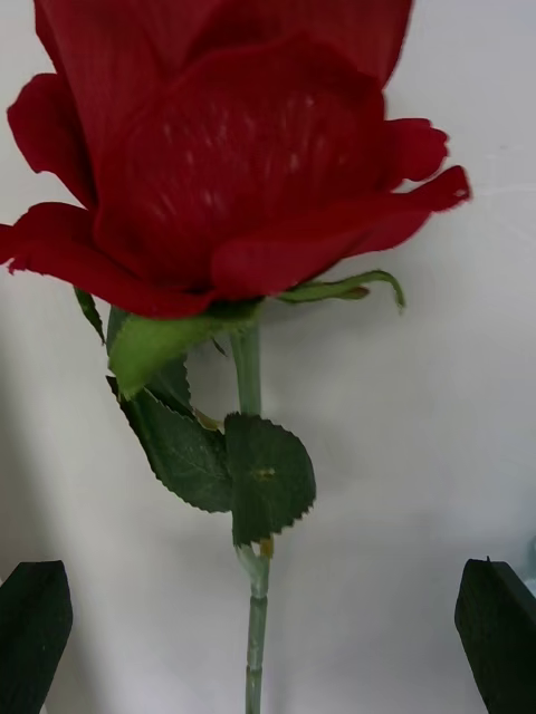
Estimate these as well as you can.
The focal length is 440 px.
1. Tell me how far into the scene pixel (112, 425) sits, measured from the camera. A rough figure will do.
Maybe 15 centimetres.
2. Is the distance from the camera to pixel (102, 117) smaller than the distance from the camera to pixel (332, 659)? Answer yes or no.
Yes.
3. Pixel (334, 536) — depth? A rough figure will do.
Close to 16 centimetres.
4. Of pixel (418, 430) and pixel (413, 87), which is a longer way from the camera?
The farther one is pixel (418, 430).
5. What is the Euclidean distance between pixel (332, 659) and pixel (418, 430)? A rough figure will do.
Around 10 centimetres, point to point.
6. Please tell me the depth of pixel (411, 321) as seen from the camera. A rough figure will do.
Somewhere near 14 centimetres.
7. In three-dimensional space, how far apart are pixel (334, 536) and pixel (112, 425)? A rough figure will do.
Straight line: 9 centimetres.
